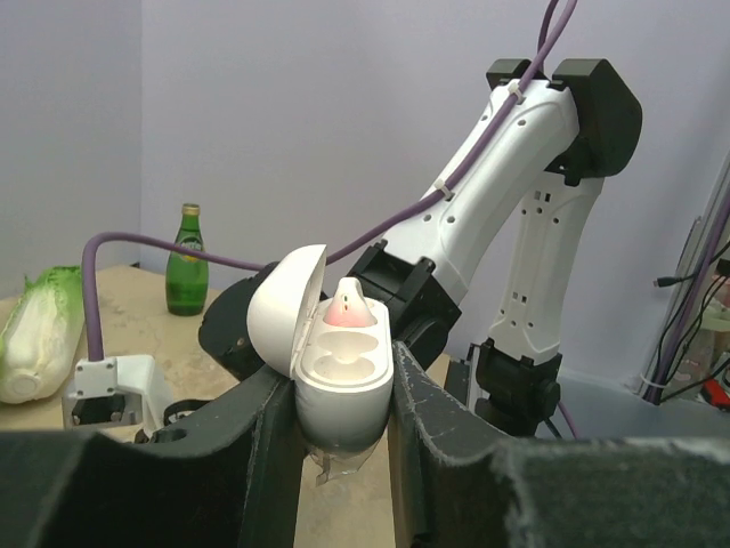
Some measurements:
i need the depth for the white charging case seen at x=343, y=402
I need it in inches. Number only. 3.9
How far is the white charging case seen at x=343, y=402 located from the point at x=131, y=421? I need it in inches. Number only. 8.0
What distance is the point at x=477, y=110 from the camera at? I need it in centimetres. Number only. 71.9
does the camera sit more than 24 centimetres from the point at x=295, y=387 No.
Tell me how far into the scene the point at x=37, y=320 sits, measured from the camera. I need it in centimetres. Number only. 51.8
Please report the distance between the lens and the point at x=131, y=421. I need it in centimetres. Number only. 24.8
